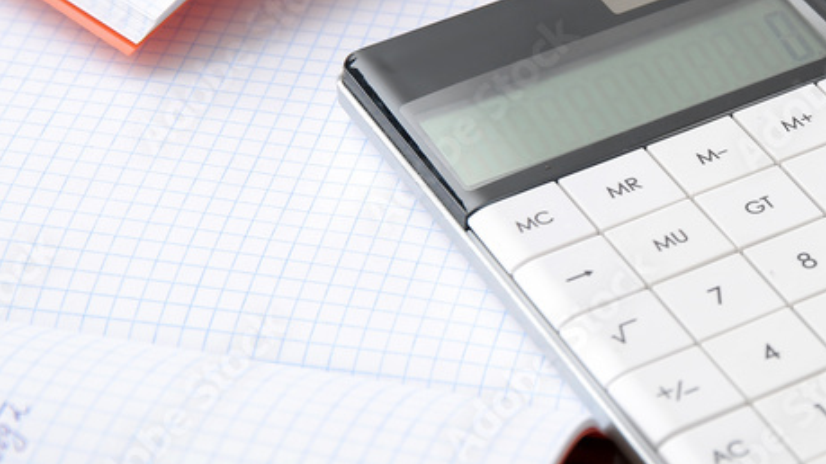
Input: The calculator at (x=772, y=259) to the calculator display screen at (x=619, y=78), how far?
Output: 58 mm.
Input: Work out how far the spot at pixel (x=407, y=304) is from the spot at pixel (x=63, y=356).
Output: 68 mm.
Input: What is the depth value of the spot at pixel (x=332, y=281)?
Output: 422 mm.
